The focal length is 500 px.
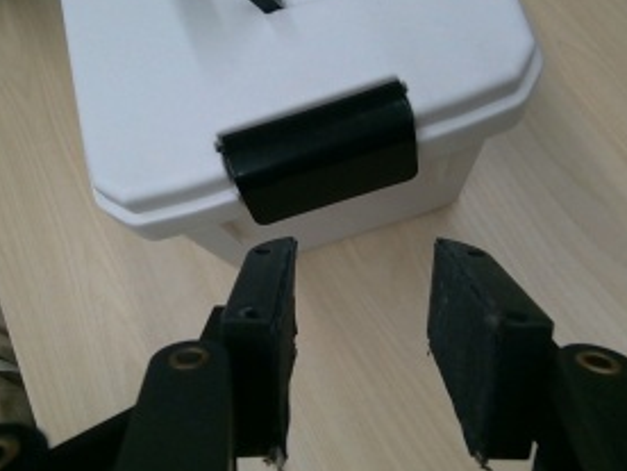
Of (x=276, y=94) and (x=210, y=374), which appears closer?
(x=210, y=374)

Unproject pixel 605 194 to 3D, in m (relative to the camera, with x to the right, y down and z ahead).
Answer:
(0.179, -0.025, 0.301)

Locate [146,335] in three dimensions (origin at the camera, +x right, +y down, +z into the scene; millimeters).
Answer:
(-106, 64, 315)

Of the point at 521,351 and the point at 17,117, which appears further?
the point at 17,117

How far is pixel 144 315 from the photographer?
319mm

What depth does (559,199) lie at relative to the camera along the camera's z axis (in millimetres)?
304

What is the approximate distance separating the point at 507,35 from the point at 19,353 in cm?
33.5

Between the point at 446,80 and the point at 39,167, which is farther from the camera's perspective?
the point at 39,167

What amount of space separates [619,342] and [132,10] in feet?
0.981

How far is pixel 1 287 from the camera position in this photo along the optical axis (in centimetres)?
33.7

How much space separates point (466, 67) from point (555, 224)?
6.46 inches

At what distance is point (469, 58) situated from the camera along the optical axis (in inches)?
6.96

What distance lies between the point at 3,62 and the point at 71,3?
24.5 cm

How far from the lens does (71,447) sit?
61 mm

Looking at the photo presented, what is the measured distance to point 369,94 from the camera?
0.582ft

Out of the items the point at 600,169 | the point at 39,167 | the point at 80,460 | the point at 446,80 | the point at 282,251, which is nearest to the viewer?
the point at 80,460

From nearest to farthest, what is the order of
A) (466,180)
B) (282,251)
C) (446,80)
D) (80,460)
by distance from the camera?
1. (80,460)
2. (282,251)
3. (446,80)
4. (466,180)

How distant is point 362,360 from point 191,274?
12.3 centimetres

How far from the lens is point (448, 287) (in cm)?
9.4

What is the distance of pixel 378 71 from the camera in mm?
180

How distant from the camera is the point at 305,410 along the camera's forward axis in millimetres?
289

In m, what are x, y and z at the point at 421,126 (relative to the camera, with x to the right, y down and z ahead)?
(0.040, -0.040, 0.181)

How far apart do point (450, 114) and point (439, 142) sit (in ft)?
0.038
